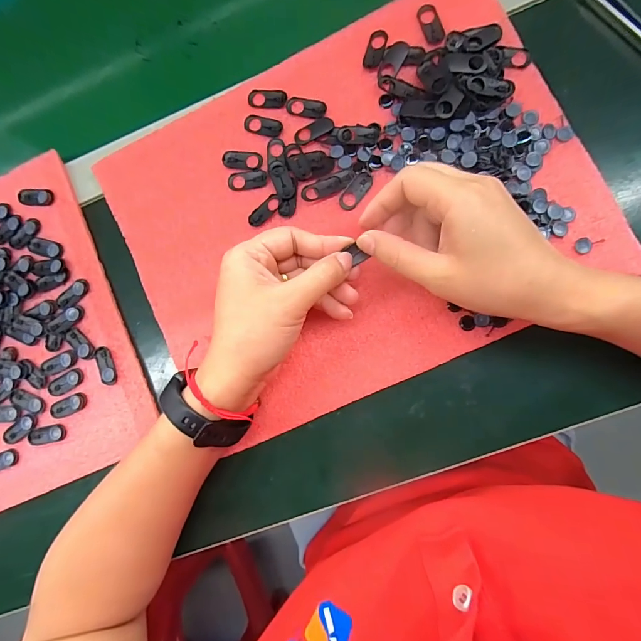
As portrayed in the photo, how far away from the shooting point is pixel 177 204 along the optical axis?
30.7 cm

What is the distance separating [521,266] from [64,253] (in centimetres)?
34.1

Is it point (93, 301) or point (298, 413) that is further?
point (93, 301)

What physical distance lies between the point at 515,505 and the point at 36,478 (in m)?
0.364

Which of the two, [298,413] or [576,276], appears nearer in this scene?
[576,276]

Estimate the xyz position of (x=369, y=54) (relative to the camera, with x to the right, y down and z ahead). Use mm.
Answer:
(37, -205, 290)

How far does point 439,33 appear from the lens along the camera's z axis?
0.284 meters

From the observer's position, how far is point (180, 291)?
300mm

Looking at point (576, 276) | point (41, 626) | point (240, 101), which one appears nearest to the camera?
point (576, 276)

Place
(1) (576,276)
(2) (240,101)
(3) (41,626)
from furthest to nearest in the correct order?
(2) (240,101), (3) (41,626), (1) (576,276)

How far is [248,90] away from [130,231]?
0.148 metres

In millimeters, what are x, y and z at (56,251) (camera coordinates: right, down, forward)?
(-222, -58, 317)

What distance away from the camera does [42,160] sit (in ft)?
1.056

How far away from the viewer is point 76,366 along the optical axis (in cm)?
30.9

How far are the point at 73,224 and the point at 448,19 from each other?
337 millimetres

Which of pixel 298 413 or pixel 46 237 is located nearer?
pixel 298 413

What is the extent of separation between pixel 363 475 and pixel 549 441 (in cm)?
30.2

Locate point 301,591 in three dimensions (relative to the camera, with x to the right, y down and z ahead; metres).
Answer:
(-0.012, 0.182, 0.254)

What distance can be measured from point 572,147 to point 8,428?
0.491 meters

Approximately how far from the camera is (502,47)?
0.913 feet

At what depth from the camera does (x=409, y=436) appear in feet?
0.914

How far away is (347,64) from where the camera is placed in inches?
11.51

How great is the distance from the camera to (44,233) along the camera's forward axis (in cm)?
32.0
